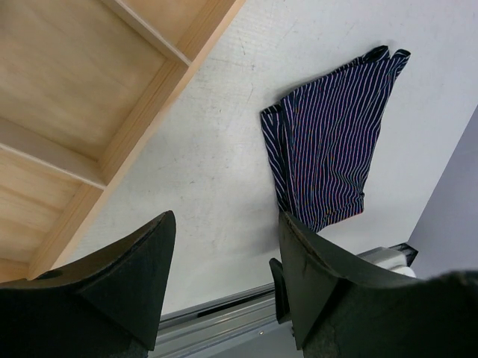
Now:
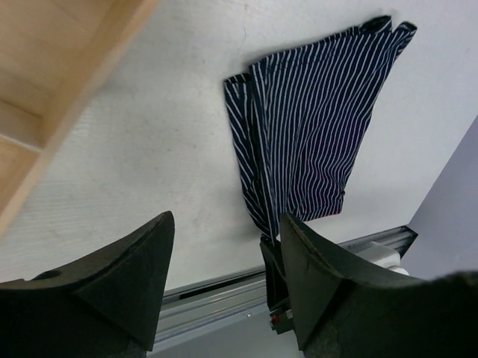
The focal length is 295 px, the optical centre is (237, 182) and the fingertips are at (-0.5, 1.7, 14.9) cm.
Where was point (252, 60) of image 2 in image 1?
[281, 94]
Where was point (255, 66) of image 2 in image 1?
[285, 99]
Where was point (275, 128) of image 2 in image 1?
[299, 144]
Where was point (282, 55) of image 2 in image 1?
[305, 87]
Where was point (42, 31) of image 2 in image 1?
[105, 98]
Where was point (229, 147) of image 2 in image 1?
[265, 164]
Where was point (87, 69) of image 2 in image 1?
[144, 121]
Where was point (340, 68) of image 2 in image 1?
[350, 92]
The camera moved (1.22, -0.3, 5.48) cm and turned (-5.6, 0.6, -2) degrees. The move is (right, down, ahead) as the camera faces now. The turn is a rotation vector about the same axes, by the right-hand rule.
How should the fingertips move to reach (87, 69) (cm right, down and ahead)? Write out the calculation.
In image 1: (144, 121)
Lens distortion: small
Without the rotation = (144, 121) rotated by (5.6, -0.6, 2) degrees = (141, 87)
Shift in x = 141 - 87 = 54 px
Pixels from centre = 141 - 237 = -96 px
Depth = (focal length * move right - pixels from centre * move ahead) / shift = (295 * 1.22 - (-96) * 5.48) / 54 = (359.9 - (-526.08)) / 54 = 885.98 / 54 = 16.4 cm
Right of the camera: about -8.5 cm
Down from the camera: about -6.4 cm
Offset = (right, down, depth) - fingertips = (-8.5, -6.4, 16.4) - (-0.5, 1.7, 14.9) = (-8.0, -8.1, 1.5) cm
Between the fingers? no
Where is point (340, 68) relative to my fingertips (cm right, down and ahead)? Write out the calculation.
In image 1: (350, 92)
Lens distortion: too large to triangulate
Estimated depth: about 30.4 cm
Right of the camera = (x - centre x) * depth / focal length = (340 - 237) * 30.4 / 295 = 10.6 cm
Down from the camera = (y - centre y) * depth / focal length = (68 - 182) * 30.4 / 295 = -11.7 cm
Offset = (right, down, depth) - fingertips = (10.6, -11.7, 30.4) - (-0.5, 1.7, 14.9) = (11.1, -13.4, 15.5) cm
Between the fingers? no
